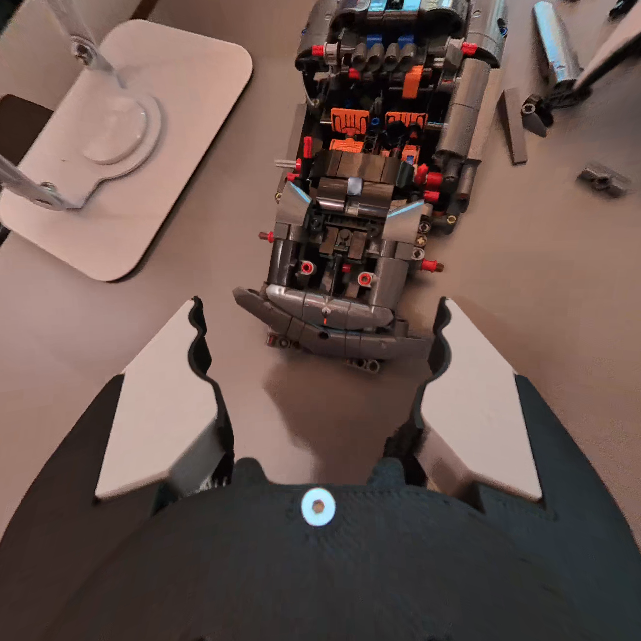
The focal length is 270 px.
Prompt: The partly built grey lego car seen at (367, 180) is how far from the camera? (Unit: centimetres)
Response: 14.2 centimetres.

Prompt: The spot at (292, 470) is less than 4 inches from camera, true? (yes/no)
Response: No.

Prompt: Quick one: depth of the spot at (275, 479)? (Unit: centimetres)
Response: Roughly 16.3 centimetres.

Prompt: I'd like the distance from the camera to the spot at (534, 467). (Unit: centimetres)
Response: The camera is 5.9 centimetres from the spot at (534, 467).

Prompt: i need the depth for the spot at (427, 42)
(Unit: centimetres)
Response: The camera is 14.2 centimetres from the spot at (427, 42).

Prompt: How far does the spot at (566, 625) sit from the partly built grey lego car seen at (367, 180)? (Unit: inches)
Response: They're about 6.2 inches apart.

